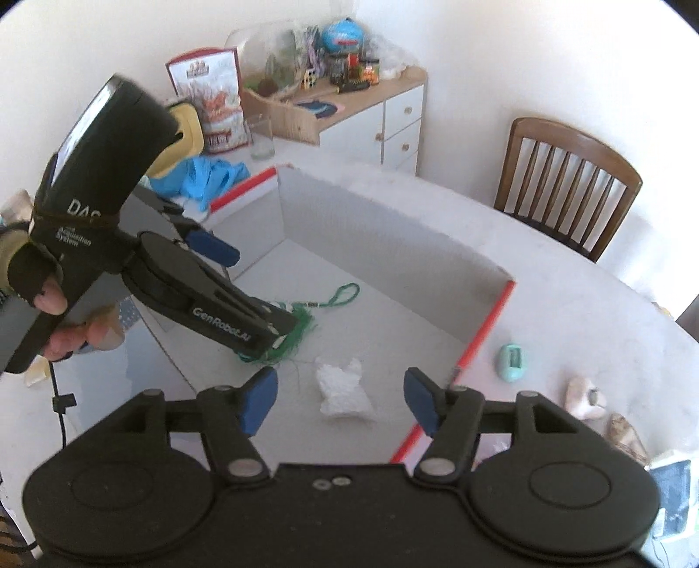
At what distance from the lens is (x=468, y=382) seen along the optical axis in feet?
0.955

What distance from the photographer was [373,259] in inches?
13.10

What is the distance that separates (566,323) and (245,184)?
1.318 ft

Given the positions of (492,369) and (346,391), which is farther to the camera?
(492,369)

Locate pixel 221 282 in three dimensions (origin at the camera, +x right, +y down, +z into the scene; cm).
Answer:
(-6.5, -0.9, 16.6)

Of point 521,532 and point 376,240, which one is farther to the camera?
point 376,240

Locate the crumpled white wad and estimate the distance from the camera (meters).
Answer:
(345, 391), 0.269 meters

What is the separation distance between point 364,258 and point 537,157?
33.36 inches

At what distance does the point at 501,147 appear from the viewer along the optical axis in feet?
3.038

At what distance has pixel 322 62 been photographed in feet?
2.744

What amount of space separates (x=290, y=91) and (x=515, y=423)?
89.7 cm

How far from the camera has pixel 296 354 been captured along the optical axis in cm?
31.5

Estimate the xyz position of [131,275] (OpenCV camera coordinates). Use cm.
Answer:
(-9.2, -1.0, 12.0)

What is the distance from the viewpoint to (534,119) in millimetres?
716

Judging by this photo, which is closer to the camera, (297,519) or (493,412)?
(297,519)

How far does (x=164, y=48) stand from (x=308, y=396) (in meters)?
0.793

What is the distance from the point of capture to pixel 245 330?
0.156m

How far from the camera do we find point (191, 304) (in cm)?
13.4
